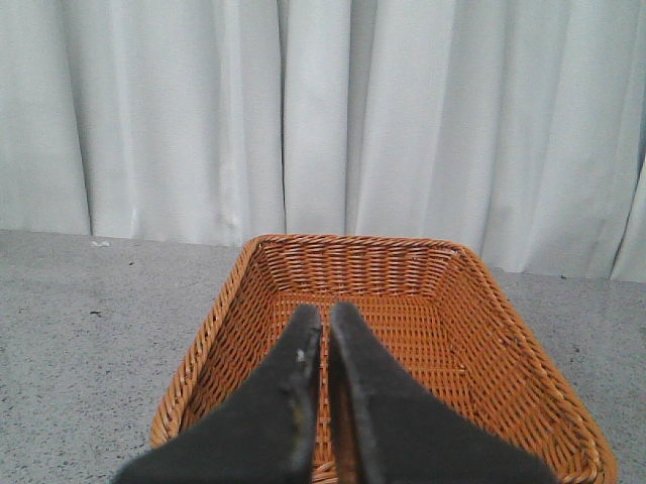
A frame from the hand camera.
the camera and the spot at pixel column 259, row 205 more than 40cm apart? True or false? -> True
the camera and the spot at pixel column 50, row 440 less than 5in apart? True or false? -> False
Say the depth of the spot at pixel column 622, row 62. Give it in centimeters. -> Depth: 56.1cm.
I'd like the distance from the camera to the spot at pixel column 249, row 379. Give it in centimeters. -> Depth: 7.7cm.
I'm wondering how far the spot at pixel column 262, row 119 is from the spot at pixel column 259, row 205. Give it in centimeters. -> Around 11.4cm.
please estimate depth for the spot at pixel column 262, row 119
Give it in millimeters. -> About 625mm from the camera.
